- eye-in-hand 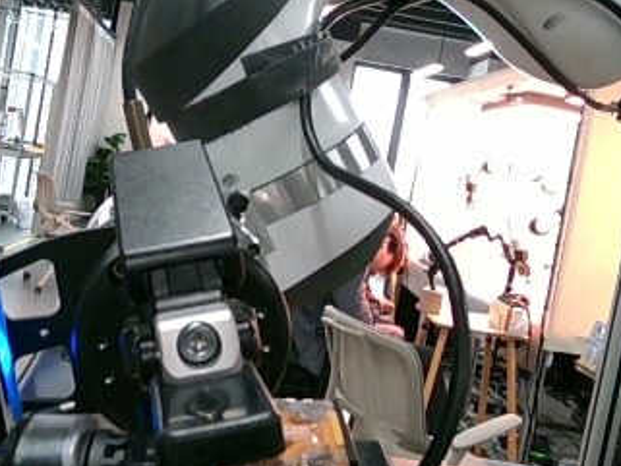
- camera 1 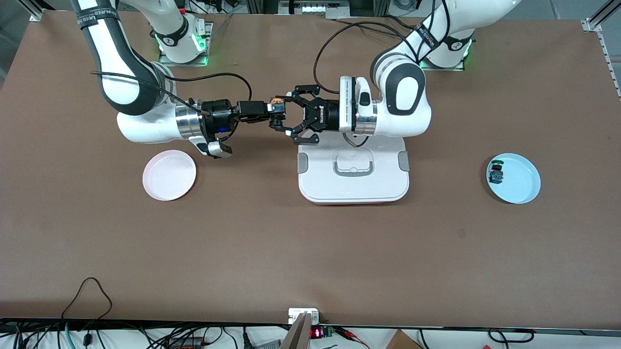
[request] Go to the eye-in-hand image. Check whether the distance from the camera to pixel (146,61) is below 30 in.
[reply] yep
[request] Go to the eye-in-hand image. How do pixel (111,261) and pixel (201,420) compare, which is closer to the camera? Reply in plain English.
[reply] Pixel (201,420).
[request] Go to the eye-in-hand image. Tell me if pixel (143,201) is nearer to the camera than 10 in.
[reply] yep
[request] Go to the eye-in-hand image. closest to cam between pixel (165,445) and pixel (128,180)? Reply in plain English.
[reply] The nearer one is pixel (165,445).
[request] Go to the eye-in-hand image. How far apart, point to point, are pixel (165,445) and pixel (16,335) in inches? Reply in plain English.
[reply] I'd say 4.9 in.
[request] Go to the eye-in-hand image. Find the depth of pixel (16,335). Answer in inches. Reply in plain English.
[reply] Approximately 9.2 in.
